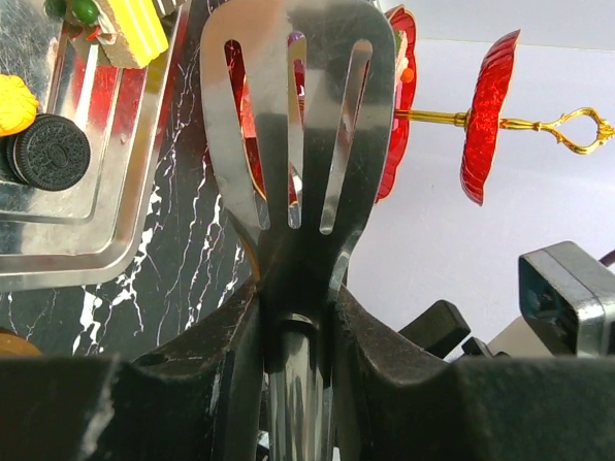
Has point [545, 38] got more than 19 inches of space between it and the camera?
Yes
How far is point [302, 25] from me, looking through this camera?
It's about 4.2 inches away.
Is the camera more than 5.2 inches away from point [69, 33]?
Yes
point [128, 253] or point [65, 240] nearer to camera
It looks like point [65, 240] is nearer.
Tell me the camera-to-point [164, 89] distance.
It's 12.3 inches away.
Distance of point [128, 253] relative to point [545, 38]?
About 31.4 inches, straight-line.
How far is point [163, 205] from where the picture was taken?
13.8 inches.
